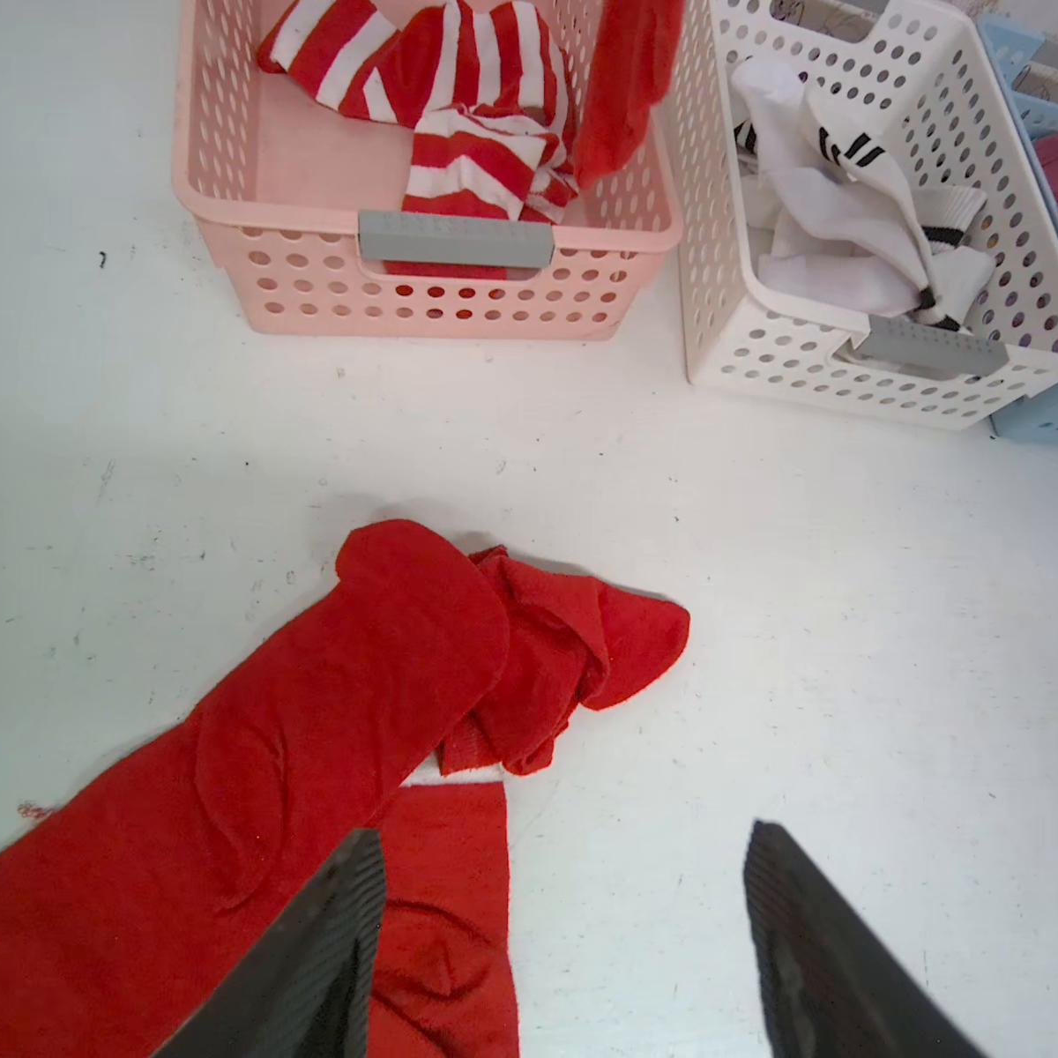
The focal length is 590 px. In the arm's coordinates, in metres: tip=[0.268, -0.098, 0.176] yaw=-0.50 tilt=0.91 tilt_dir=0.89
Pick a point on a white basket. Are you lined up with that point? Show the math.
White basket: at (771, 343)
Where the gripper would land if lowered straight down: (479, 827)
Error right in the picture ≈ 0.132 m
Error up in the picture ≈ 0.211 m
Picture right, in the arm's axes = (cos(yaw), sin(yaw)) = (cos(-0.50), sin(-0.50)) = (0.878, -0.479)
Picture up, in the arm's axes = (-sin(yaw), cos(yaw)) = (0.479, 0.878)
Move = error right · picture right + error up · picture up = 0.132 · (0.878, -0.479) + 0.211 · (0.479, 0.878) = (0.217, 0.122) m
Goal = tip + move = (0.268, -0.098) + (0.217, 0.122) = (0.485, 0.024) m
Distance to move = √(0.217² + 0.122²) = 0.249 m
Lined up (within 0.02 m)? 0.249 ≥ 0.02, so no
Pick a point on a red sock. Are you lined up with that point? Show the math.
Red sock: at (442, 1008)
Where the gripper would land if lowered straight down: (479, 827)
Error right in the picture ≈ -0.011 m
Error up in the picture ≈ -0.054 m
Picture right, in the arm's axes = (cos(yaw), sin(yaw)) = (cos(-0.50), sin(-0.50)) = (0.878, -0.479)
Picture up, in the arm's axes = (-sin(yaw), cos(yaw)) = (0.479, 0.878)
Move = error right · picture right + error up · picture up = -0.011 · (0.878, -0.479) + (-0.054) · (0.479, 0.878) = (-0.036, -0.042) m
Goal = tip + move = (0.268, -0.098) + (-0.036, -0.042) = (0.232, -0.140) m
Distance to move = √((-0.036)² + (-0.042)²) = 0.055 m
Lined up (within 0.02 m)? 0.055 ≥ 0.02, so no
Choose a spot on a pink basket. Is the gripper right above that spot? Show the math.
Pink basket: at (283, 167)
Where the gripper would land if lowered straight down: (479, 827)
Error right in the picture ≈ -0.129 m
Error up in the picture ≈ 0.315 m
Picture right, in the arm's axes = (cos(yaw), sin(yaw)) = (cos(-0.50), sin(-0.50)) = (0.878, -0.479)
Picture up, in the arm's axes = (-sin(yaw), cos(yaw)) = (0.479, 0.878)
Move = error right · picture right + error up · picture up = -0.129 · (0.878, -0.479) + 0.315 · (0.479, 0.878) = (0.038, 0.338) m
Goal = tip + move = (0.268, -0.098) + (0.038, 0.338) = (0.306, 0.240) m
Distance to move = √(0.038² + 0.338²) = 0.340 m
Lined up (within 0.02 m)? 0.340 ≥ 0.02, so no
